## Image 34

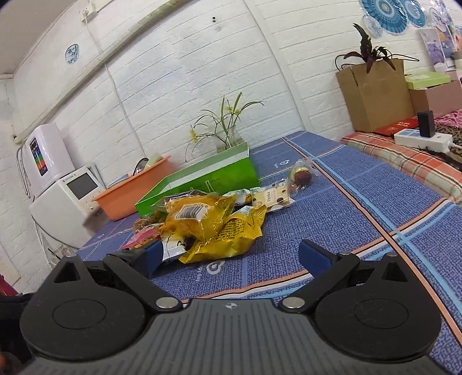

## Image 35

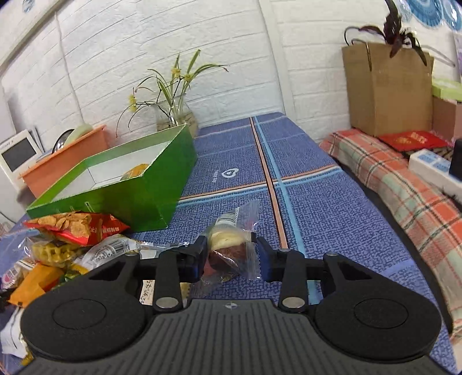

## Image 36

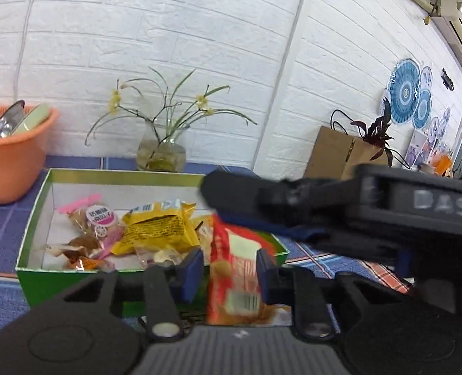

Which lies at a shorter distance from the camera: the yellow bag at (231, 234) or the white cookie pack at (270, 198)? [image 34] yellow bag
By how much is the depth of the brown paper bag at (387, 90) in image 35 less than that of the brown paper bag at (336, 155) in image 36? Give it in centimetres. 34.7
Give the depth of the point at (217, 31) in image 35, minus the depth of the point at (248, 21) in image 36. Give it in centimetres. -7.3
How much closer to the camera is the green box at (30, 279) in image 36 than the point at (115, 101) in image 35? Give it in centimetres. 42.4
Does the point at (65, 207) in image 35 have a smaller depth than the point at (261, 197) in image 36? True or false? false
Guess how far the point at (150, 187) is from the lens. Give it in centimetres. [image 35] 21.4
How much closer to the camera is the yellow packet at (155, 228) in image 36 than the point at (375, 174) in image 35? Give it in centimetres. 6.7
